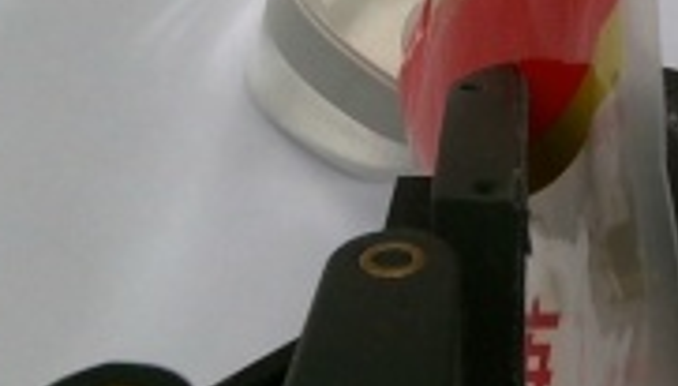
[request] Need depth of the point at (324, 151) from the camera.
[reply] I'd estimate 28.5 cm.
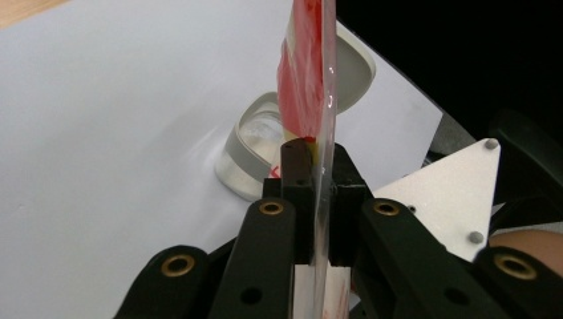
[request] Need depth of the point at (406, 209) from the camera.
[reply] I'd estimate 7.3 cm.
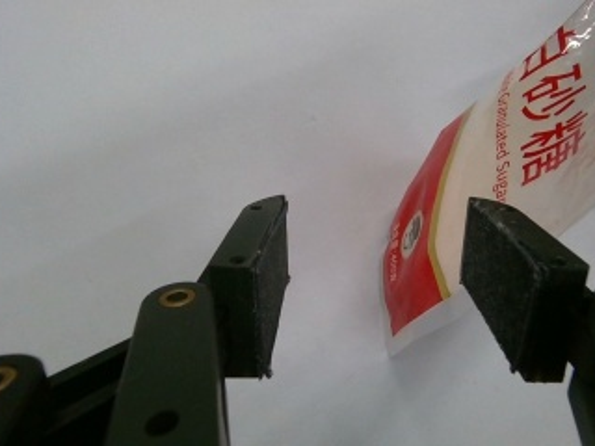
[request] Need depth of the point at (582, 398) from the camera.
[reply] I'd estimate 6.4 cm.
